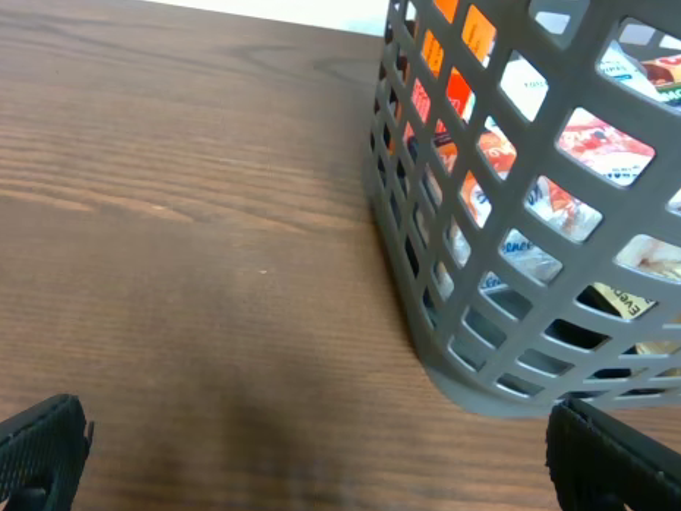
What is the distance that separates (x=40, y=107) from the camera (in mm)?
358

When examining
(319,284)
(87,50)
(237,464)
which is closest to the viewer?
(237,464)

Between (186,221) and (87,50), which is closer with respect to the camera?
(186,221)

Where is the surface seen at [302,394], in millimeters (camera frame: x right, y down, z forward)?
(-19, 70, 239)

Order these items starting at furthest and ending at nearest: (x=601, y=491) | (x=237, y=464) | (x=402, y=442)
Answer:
(x=402, y=442) > (x=237, y=464) > (x=601, y=491)

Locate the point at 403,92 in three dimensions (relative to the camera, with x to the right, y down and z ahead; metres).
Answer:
(0.033, -0.086, 0.254)

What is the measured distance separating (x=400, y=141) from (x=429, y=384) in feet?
0.437

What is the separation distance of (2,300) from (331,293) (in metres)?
0.179

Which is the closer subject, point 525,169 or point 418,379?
point 525,169

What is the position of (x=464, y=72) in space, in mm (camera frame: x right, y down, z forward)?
(47, -70, 184)

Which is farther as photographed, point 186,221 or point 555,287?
point 186,221

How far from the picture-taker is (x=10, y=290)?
0.245 m

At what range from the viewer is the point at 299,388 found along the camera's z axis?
0.789 feet

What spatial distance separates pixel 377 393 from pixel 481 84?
0.512 ft

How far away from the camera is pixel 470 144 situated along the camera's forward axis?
185 millimetres

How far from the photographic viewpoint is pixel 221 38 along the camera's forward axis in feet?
1.618

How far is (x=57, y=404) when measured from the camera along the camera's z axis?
86 mm

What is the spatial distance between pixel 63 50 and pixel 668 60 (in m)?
0.487

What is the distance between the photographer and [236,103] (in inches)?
16.28

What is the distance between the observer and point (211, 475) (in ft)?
0.670

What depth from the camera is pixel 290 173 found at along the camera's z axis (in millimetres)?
359

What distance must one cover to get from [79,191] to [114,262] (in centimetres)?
7.0

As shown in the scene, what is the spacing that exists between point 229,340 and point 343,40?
1.375ft
